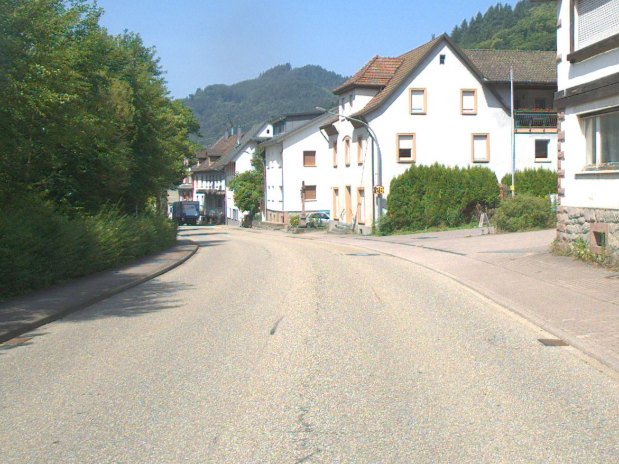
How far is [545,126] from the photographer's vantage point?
190 ft

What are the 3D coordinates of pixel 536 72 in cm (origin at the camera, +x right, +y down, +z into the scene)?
(1494, -1008, 5504)

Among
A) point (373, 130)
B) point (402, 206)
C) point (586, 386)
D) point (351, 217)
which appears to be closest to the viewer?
point (586, 386)

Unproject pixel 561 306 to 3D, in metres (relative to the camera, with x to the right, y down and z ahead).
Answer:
(3.85, 1.09, 12.82)

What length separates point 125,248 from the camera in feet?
84.1

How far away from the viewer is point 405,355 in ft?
29.9

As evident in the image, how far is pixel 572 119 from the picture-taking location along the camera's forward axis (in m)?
20.6

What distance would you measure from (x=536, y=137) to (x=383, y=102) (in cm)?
1064

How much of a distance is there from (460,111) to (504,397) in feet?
157

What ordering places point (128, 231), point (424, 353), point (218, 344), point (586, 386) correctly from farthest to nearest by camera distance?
point (128, 231) → point (218, 344) → point (424, 353) → point (586, 386)

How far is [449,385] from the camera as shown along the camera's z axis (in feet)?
24.8

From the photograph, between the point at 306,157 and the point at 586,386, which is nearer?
the point at 586,386

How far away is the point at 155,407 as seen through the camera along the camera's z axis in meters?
7.04

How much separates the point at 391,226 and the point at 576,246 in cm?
2817

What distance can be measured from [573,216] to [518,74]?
35.6 meters

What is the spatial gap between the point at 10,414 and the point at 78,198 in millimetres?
24987

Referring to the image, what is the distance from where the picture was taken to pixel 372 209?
173ft

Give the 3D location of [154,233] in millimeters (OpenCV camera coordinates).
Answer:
(-5497, 55, 31201)

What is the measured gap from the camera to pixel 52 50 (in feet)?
91.2

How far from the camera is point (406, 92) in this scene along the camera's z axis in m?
52.8

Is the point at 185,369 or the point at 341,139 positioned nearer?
the point at 185,369

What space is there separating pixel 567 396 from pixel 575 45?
1486 centimetres

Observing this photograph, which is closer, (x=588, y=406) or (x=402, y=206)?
(x=588, y=406)
